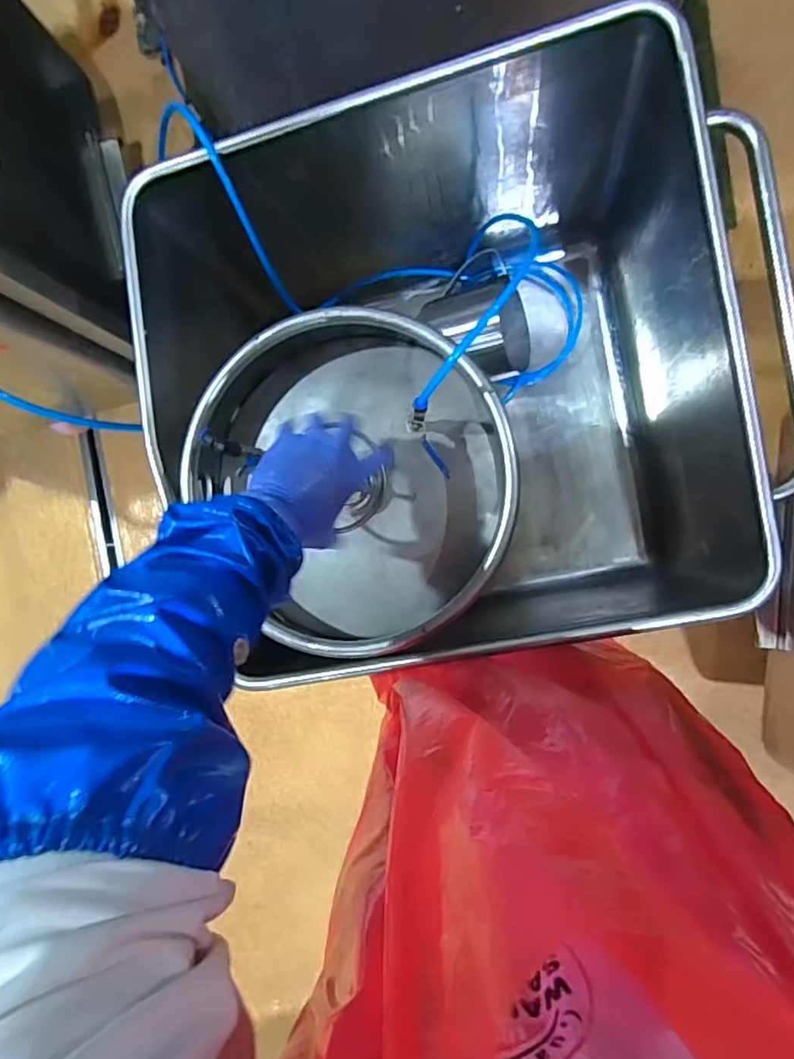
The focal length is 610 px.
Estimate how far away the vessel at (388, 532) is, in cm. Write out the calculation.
Endpoints: (345, 306), (345, 660)
True size ≈ 41.5 cm
Size in the image = 660 - 306 = 354 px
Distance = focal length * true size / size in the image = 610 * 41.5 / 354 = 71.5 cm
